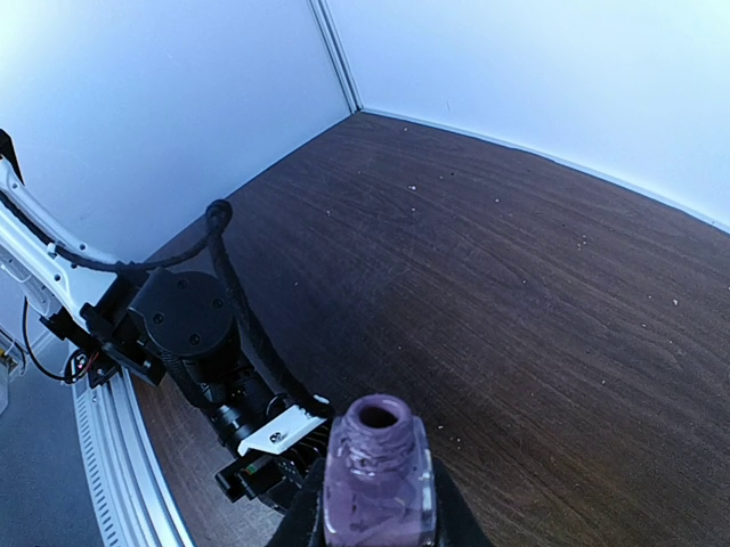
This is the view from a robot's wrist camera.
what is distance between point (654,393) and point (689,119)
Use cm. 34.8 centimetres
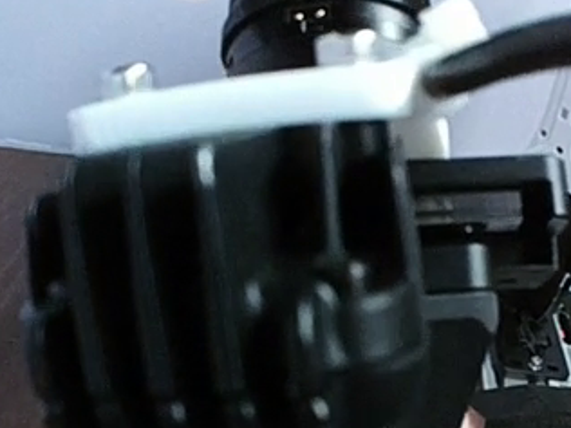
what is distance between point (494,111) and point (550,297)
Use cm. 26.5 centimetres
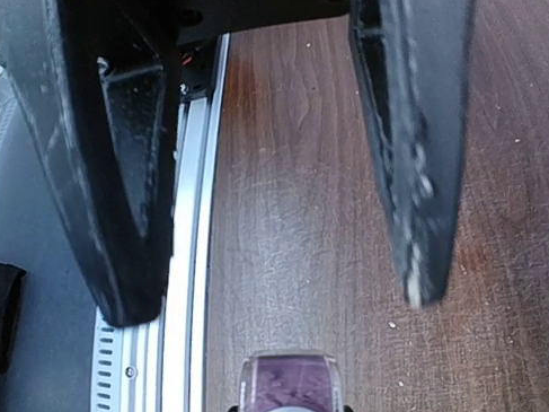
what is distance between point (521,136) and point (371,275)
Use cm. 18.7 centimetres
